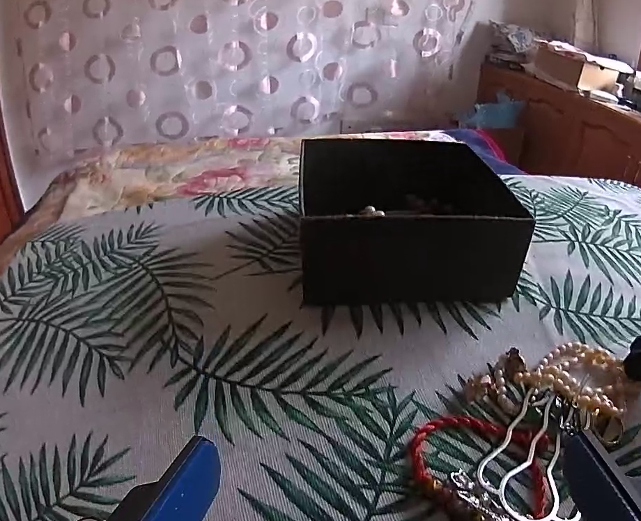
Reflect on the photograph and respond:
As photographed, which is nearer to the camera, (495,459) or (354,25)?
(495,459)

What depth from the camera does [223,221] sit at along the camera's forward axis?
33.2 cm

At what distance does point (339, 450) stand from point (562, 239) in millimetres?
255

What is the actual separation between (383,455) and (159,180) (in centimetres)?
116.1

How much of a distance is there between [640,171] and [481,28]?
1229mm

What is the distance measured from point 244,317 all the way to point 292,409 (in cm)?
7.0

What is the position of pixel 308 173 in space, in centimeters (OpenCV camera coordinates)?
(-1.0, -6.5, 31.5)

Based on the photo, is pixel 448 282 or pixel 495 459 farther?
pixel 448 282

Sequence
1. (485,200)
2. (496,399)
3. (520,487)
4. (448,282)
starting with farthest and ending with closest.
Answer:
1. (485,200)
2. (448,282)
3. (496,399)
4. (520,487)

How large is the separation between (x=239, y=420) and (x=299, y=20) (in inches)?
79.75

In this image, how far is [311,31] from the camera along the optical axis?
1.85m

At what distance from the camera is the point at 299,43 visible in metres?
1.87

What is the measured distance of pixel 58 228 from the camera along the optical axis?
0.35 metres

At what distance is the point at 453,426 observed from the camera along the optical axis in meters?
0.17

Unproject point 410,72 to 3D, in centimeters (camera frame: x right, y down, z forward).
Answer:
(42.0, -97.0, 200.5)

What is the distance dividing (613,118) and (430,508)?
5.474ft

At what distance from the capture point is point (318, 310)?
9.42 inches

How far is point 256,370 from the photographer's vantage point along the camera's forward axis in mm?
204

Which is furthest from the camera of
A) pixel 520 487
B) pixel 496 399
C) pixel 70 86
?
pixel 70 86

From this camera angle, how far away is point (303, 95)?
6.617ft

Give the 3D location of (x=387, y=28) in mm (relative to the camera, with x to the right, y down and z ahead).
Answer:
(278, -1152, 1882)

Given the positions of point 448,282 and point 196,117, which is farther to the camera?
point 196,117

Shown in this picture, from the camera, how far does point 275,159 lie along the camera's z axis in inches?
50.18
